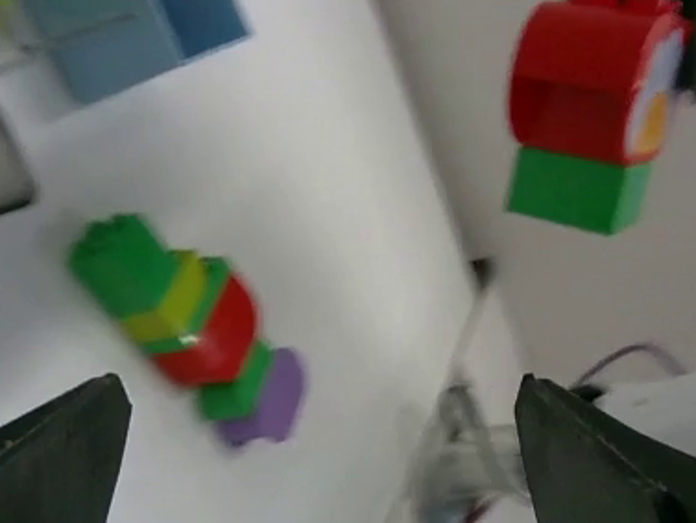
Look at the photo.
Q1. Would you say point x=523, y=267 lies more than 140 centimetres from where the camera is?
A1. no

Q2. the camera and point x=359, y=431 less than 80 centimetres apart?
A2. yes

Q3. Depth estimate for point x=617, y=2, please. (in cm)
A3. Somewhere near 19.3 centimetres.

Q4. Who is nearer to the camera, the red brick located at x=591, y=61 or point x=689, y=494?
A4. Point x=689, y=494 is nearer.

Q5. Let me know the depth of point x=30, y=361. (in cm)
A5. Somewhere near 32.3 centimetres.

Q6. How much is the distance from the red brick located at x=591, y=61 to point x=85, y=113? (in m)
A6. Straight line: 0.289 metres.

